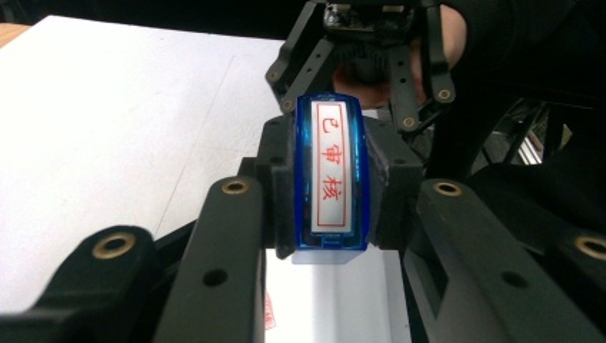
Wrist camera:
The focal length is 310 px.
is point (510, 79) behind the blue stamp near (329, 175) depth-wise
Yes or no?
Yes.

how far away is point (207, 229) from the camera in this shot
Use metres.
About 0.063 metres.

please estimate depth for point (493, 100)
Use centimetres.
About 35.5 centimetres.

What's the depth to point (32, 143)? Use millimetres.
About 304 millimetres.

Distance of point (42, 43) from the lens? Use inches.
About 16.7 inches.

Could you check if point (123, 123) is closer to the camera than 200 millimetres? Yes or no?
No.

